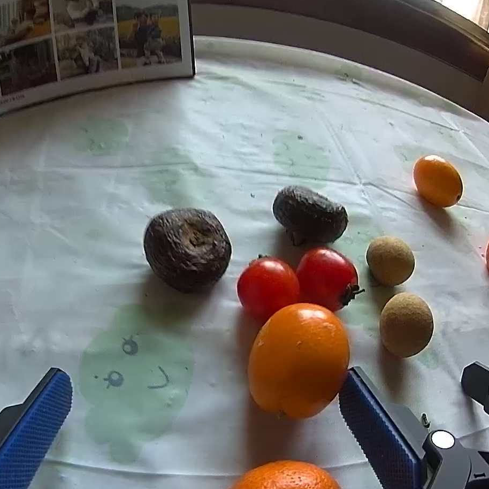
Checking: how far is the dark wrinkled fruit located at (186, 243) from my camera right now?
13.9 cm
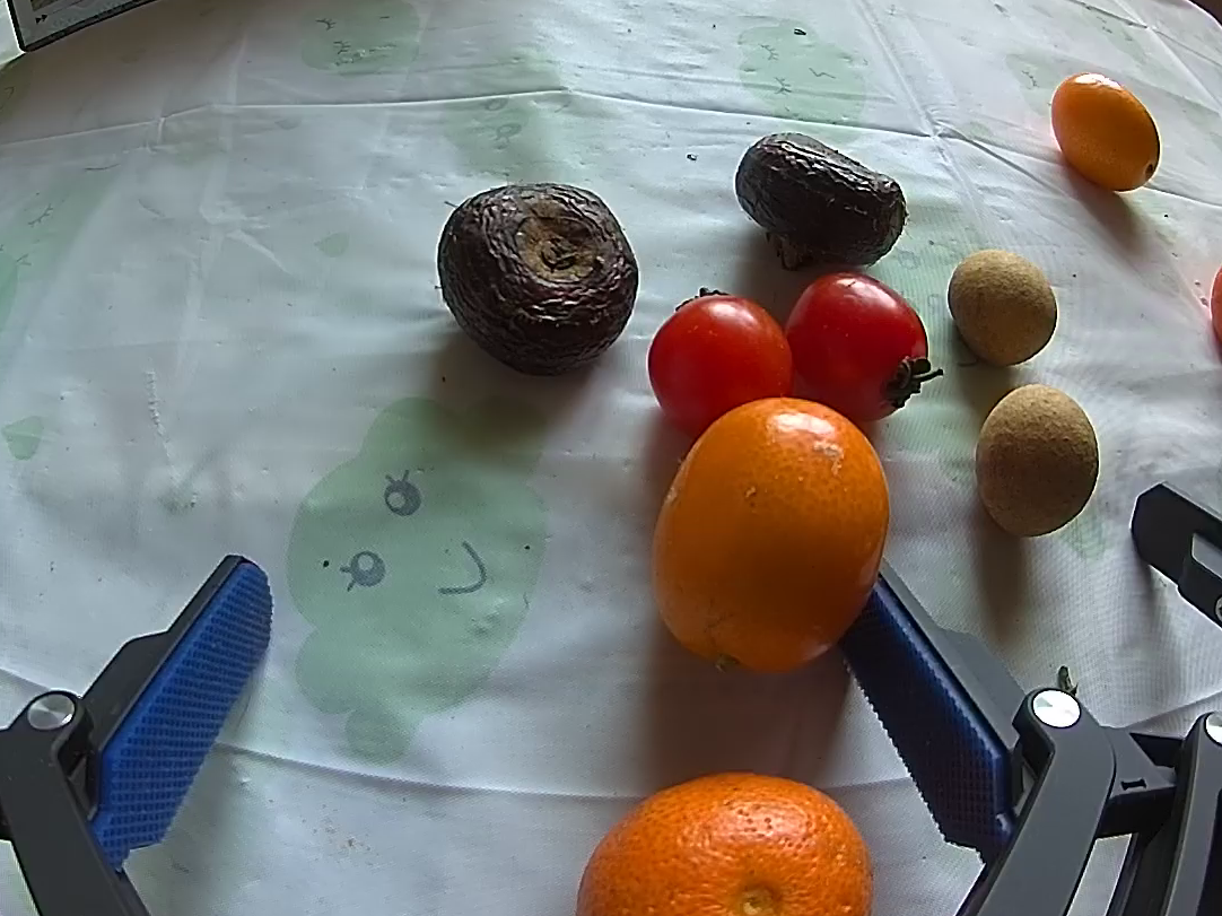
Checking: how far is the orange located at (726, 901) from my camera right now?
6.1 cm
